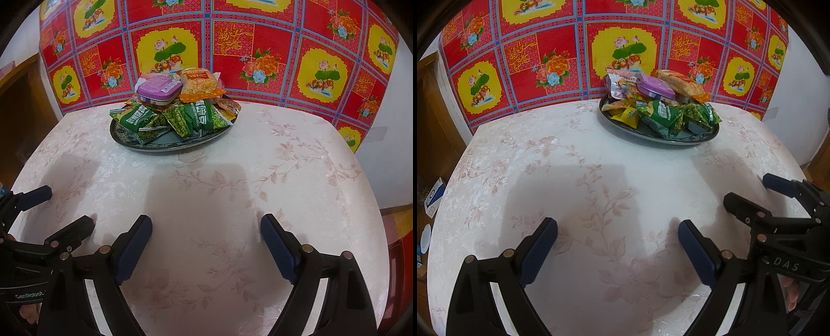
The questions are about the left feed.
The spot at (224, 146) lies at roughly 17 cm from the camera.
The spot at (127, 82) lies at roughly 26 cm from the camera.
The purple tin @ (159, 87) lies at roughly 16 cm from the camera.
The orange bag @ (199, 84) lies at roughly 16 cm from the camera.
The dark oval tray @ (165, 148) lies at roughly 14 cm from the camera.
